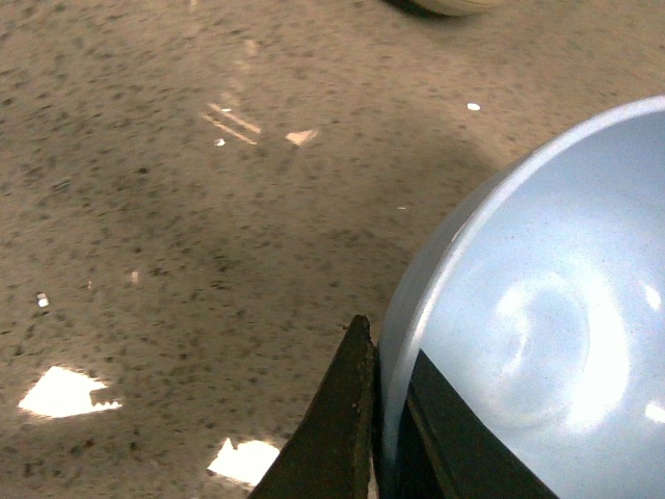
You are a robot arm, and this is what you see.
the surface at <263, 358> camera distance	136 millimeters
camera-to-surface at <193, 152> distance	136 millimeters
depth to the surface at <367, 252>	157 millimeters
the surface at <191, 306> distance to camera	129 millimeters
camera proximity the surface at <231, 55> vs the surface at <109, 152>	the surface at <109, 152>
the surface at <367, 252>–the surface at <263, 358> distance	54 millimeters
the surface at <175, 237> camera depth	130 millimeters
distance from the surface at <231, 55> to the surface at <193, 152>	39 millimeters
